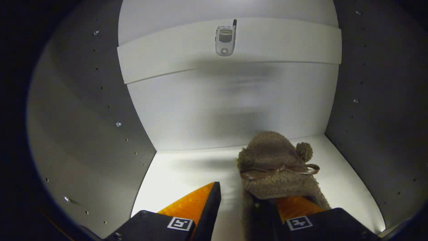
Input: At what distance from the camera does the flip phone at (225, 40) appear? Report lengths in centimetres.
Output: 15.7 centimetres.
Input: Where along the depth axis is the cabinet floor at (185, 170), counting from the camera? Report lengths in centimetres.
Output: 22.6 centimetres.
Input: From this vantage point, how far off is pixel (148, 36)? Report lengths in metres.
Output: 0.157 metres.
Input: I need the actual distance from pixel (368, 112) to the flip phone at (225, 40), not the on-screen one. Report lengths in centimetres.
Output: 21.2 centimetres.
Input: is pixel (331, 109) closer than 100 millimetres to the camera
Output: No.
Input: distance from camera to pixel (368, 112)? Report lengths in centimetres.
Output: 10.9 centimetres.
